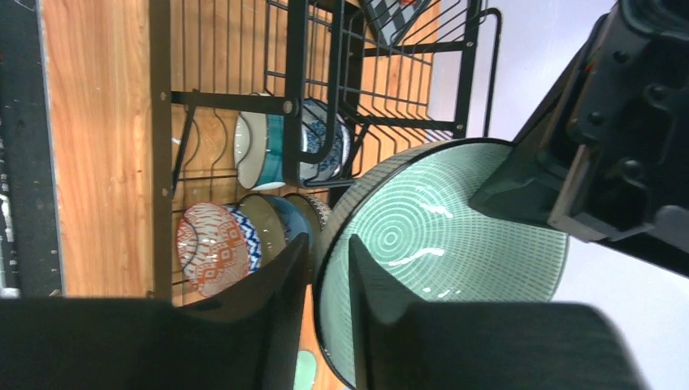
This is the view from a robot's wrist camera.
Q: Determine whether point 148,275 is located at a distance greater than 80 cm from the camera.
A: no
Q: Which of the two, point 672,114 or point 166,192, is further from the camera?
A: point 166,192
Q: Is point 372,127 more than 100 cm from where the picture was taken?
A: no
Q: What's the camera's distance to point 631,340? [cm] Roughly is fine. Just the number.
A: 61
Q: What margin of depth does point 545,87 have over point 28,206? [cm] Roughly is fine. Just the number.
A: 34
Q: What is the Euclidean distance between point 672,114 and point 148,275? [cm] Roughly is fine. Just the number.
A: 47
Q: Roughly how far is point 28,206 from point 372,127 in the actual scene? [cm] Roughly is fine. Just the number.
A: 52
